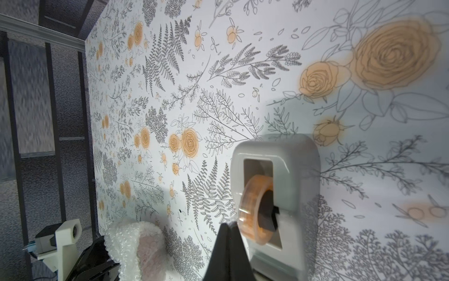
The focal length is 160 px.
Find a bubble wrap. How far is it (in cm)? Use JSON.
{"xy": [134, 245], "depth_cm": 23.3}
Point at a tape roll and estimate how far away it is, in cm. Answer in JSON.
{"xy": [259, 183], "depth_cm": 11.2}
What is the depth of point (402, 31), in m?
0.095
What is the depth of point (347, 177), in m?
0.117
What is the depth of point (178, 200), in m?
0.261
